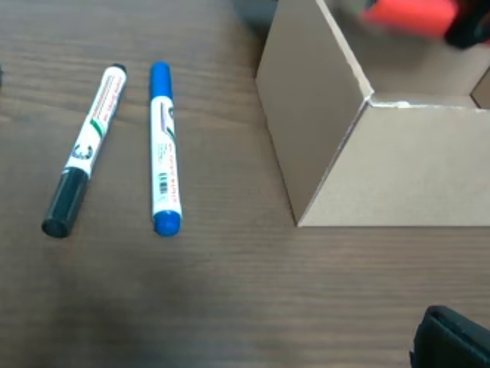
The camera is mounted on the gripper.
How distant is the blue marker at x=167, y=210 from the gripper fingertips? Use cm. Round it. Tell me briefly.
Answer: Around 16 centimetres, I'd say.
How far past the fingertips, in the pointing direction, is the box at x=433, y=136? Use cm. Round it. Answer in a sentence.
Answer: It's 14 centimetres.
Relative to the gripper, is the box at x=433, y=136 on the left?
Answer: nope
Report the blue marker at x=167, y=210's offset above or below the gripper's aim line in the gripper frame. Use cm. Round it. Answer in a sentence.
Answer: Move the gripper 6 centimetres down.
